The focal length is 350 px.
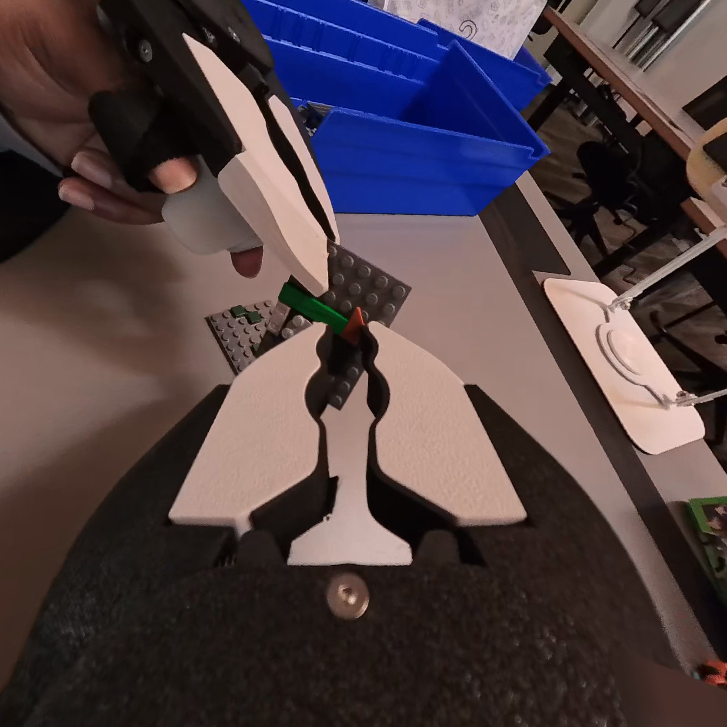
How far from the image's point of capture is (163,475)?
0.229ft

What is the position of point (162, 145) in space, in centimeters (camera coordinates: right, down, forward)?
(-6.9, -7.4, 11.3)

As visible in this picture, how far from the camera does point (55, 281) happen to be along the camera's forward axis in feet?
0.654

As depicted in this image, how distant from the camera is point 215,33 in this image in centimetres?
12.0

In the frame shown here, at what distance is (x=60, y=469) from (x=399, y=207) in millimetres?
354

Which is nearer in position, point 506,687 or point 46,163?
point 506,687

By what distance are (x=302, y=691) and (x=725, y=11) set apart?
5.700 meters

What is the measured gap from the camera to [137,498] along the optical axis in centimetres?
6.6

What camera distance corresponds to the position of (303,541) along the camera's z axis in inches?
7.83

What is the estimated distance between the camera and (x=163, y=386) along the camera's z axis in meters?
0.202

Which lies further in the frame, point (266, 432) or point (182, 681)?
point (266, 432)

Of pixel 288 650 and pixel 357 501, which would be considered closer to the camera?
pixel 288 650

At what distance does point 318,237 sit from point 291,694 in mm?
124

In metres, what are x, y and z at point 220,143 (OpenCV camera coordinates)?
(-0.047, -0.071, 0.108)

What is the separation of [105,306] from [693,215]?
68.75 inches

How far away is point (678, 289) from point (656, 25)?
11.520 ft

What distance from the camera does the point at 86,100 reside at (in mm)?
127

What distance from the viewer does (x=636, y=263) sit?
2.699 m

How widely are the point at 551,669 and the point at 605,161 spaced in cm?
248.3

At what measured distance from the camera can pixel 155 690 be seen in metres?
0.042

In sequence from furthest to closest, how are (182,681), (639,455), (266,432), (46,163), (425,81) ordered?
1. (425,81)
2. (639,455)
3. (46,163)
4. (266,432)
5. (182,681)

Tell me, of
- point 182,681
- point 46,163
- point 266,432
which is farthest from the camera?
point 46,163

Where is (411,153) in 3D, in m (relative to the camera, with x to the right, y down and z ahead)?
(0.040, -0.183, 0.298)
